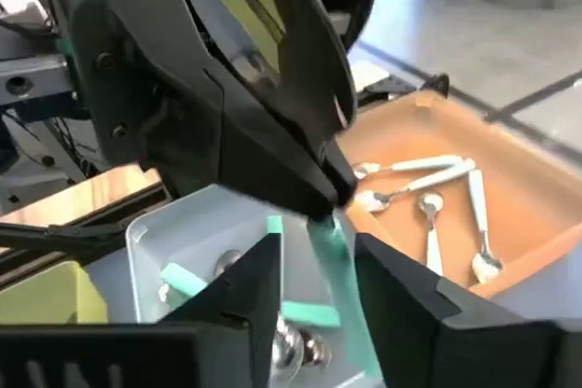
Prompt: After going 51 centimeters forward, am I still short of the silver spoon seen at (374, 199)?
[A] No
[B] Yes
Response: A

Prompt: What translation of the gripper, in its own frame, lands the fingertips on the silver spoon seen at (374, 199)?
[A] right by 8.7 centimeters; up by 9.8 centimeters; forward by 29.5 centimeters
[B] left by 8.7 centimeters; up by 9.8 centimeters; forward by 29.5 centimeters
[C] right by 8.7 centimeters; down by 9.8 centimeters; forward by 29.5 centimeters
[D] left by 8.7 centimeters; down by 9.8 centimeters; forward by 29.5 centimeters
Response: C

